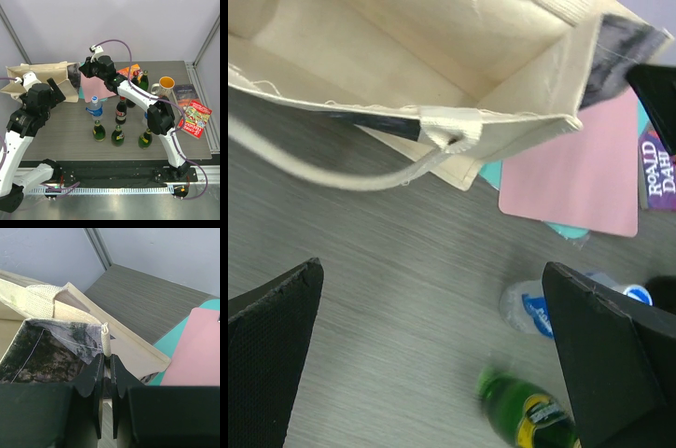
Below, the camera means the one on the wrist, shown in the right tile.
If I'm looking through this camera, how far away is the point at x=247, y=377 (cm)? 8.9 cm
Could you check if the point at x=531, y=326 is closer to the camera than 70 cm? yes
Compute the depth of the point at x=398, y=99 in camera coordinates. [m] 0.501 m
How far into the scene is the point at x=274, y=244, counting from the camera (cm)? 41.8 cm
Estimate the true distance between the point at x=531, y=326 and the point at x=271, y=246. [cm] 31.0 cm
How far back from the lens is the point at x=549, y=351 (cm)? 47.7 cm
